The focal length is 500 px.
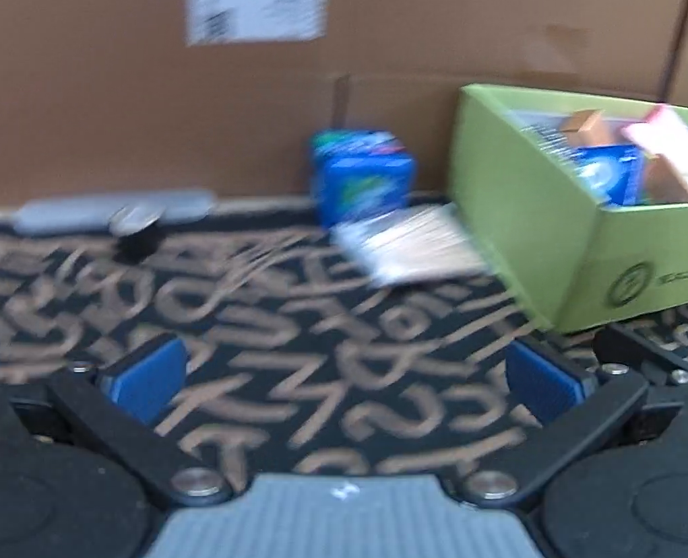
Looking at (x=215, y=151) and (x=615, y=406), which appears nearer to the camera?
(x=615, y=406)

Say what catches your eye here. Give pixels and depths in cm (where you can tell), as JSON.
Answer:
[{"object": "green box", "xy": [673, 264], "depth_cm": 25.6}, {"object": "grey flat case", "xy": [114, 207]}, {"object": "clear packet", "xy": [410, 245]}, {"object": "small blue carton", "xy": [363, 177], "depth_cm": 30.5}]

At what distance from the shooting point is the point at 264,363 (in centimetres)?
23.1

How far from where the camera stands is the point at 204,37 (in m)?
0.274

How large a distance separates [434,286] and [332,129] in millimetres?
135

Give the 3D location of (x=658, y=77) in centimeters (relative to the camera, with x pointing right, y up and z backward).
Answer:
(31.2, 18.9, -38.9)

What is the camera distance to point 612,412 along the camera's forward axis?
0.077m

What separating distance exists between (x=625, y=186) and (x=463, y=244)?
0.389 feet

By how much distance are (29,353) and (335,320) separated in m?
0.160

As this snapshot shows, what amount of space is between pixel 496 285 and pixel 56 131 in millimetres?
303

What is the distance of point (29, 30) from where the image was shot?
0.235m

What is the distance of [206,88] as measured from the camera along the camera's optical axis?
295 mm

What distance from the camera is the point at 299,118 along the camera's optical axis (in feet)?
1.074

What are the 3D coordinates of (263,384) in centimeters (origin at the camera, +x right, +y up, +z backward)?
(-3.6, -4.8, -22.1)

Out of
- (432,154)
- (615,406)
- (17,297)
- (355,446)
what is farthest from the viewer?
(432,154)

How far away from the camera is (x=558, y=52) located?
34.6cm

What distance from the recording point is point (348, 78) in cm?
31.8

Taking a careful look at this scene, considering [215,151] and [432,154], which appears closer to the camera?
[215,151]
